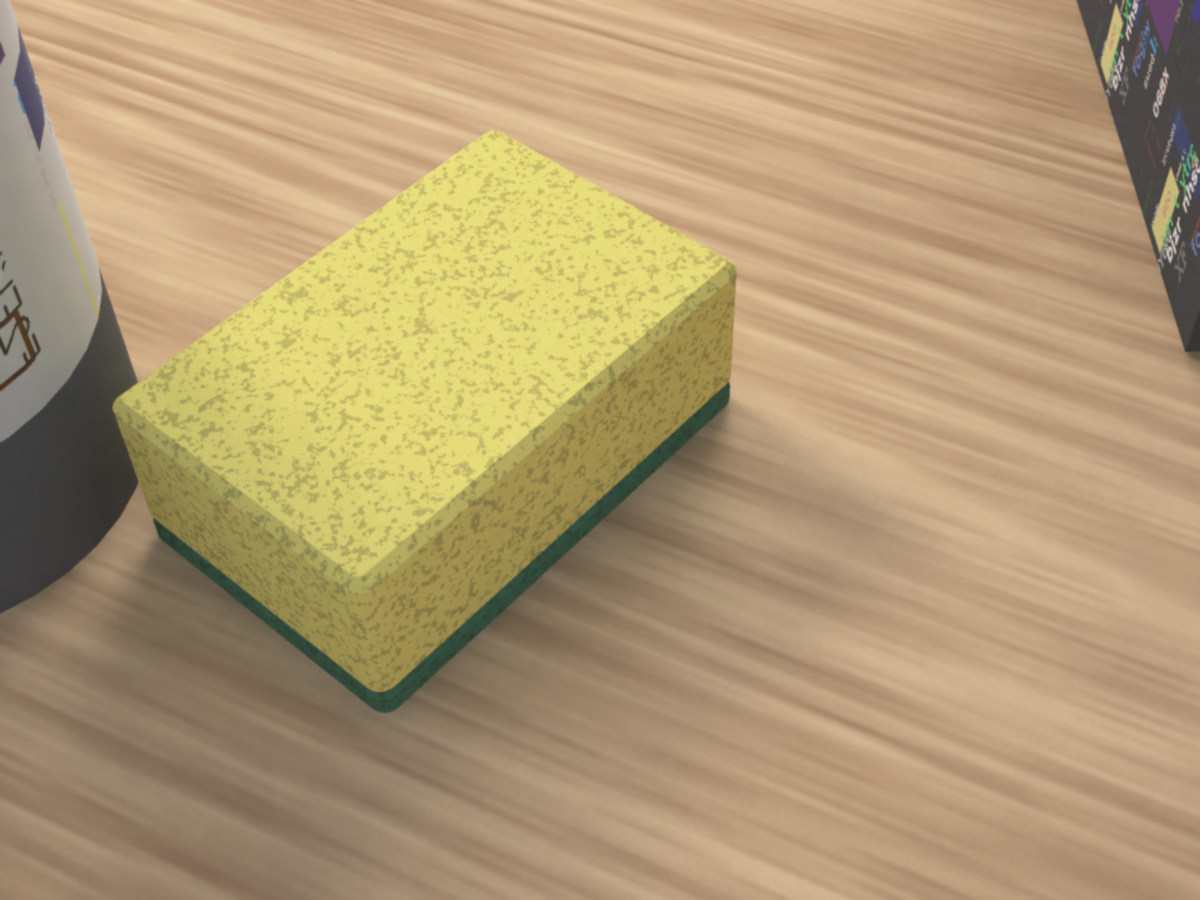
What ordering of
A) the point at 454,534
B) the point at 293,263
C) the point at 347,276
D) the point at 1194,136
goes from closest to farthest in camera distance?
the point at 454,534 < the point at 347,276 < the point at 1194,136 < the point at 293,263

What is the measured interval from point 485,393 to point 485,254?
0.036 metres

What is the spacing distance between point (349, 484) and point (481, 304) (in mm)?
47

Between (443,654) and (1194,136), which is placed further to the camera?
(1194,136)

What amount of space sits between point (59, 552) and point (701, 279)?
13.2 cm

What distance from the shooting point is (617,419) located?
1.029 feet

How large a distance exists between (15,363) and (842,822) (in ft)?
0.528

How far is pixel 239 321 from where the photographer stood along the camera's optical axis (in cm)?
31.4

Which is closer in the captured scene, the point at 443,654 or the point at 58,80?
the point at 443,654

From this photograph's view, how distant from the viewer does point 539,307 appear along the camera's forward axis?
31.4 cm

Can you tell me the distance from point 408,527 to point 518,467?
0.077ft

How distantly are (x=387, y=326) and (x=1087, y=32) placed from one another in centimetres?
21.5

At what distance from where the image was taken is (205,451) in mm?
293

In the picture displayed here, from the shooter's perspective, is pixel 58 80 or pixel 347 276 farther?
pixel 58 80

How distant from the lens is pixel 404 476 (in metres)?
0.289

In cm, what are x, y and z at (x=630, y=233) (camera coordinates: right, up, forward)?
(0.6, 4.2, 32.7)

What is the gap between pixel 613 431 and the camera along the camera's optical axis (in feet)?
1.033

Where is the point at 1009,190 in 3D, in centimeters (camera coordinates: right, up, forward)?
(9.4, 6.0, 39.2)

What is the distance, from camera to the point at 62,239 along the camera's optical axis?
0.296 metres

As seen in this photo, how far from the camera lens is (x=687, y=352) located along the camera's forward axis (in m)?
0.322

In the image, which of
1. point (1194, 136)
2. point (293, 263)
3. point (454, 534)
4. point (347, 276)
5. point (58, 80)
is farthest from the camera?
point (58, 80)

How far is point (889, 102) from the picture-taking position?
0.413 metres

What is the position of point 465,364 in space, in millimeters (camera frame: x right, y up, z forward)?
(-24, 15, 305)
